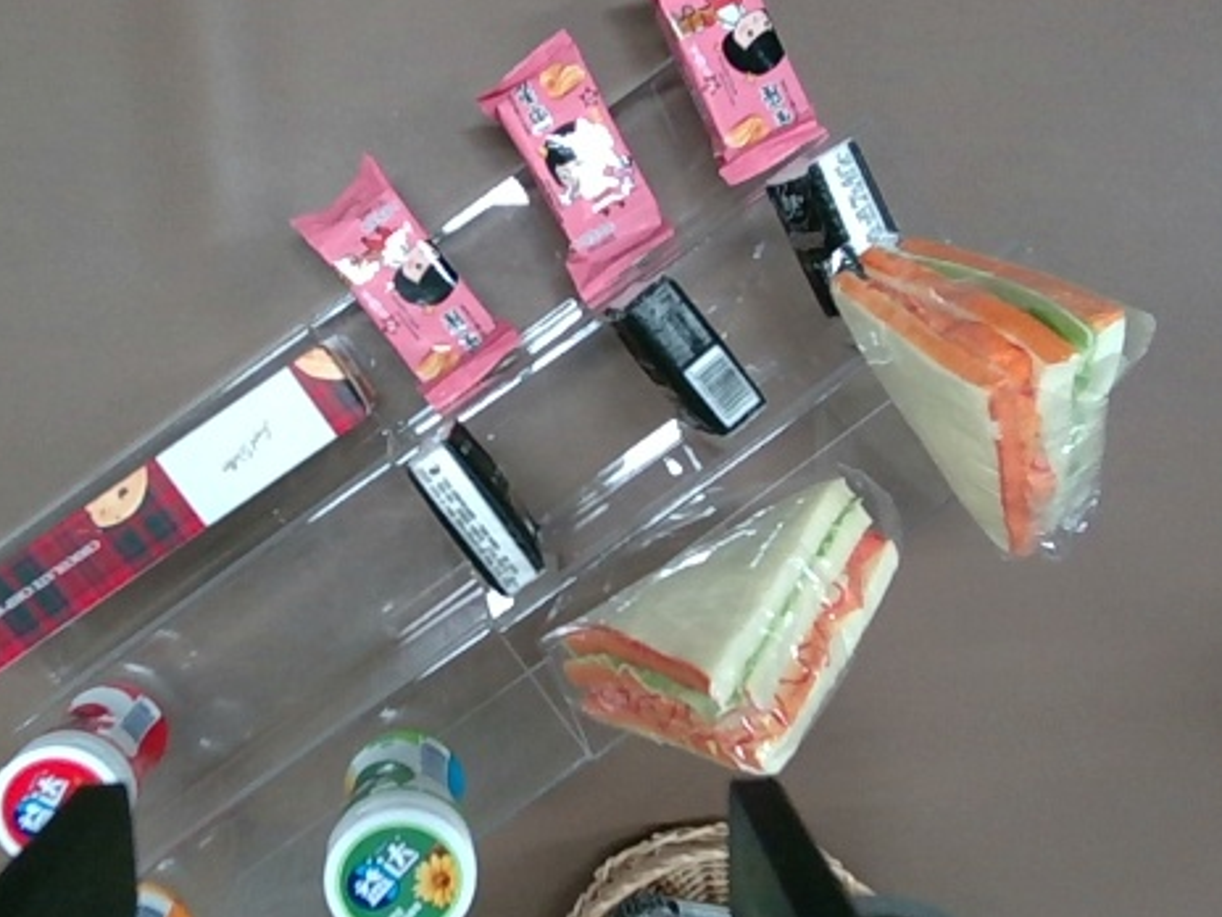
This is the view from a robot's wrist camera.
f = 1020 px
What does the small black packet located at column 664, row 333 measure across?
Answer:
About 3.3cm, judging by the image.
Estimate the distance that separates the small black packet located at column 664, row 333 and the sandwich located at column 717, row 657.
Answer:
Somewhere around 15.4cm.
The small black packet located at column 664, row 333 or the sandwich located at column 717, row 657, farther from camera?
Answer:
The small black packet lies farther out.
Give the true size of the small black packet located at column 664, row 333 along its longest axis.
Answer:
Looks like 7.1cm.
